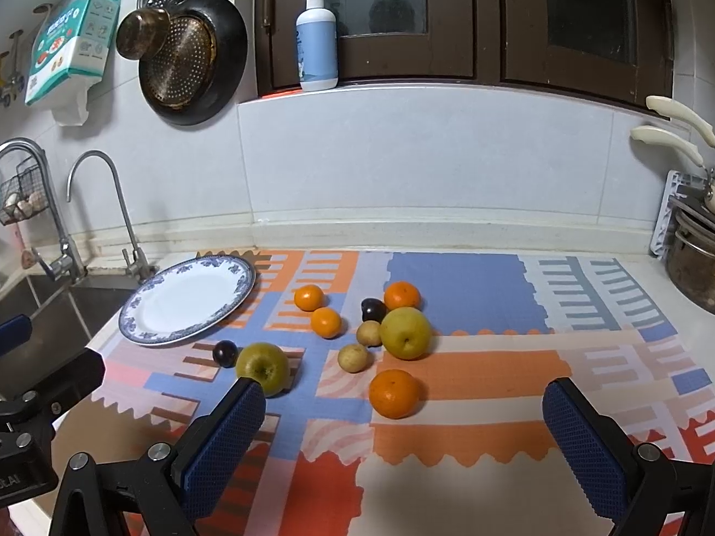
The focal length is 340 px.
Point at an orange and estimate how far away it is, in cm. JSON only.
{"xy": [394, 392], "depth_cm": 24.7}
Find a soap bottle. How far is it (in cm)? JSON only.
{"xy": [315, 24], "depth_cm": 36.9}
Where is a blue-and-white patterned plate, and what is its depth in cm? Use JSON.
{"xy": [194, 293], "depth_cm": 41.3}
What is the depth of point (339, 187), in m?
0.498
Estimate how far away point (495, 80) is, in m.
0.458
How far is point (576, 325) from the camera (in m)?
0.353
